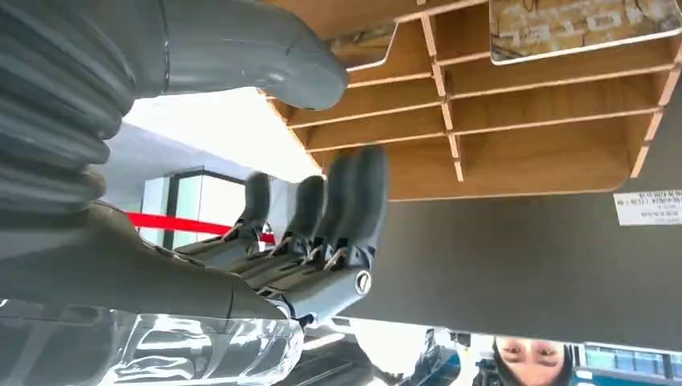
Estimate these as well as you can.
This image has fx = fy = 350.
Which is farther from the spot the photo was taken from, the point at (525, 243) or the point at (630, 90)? The point at (525, 243)
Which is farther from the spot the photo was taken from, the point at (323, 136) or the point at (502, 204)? The point at (502, 204)
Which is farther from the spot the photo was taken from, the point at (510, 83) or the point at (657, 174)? The point at (657, 174)
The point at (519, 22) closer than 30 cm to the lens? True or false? True
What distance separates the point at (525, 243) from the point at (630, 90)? 16.0 cm
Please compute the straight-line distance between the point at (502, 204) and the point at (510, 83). 17.9 cm
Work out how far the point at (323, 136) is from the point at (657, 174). 27.6 cm
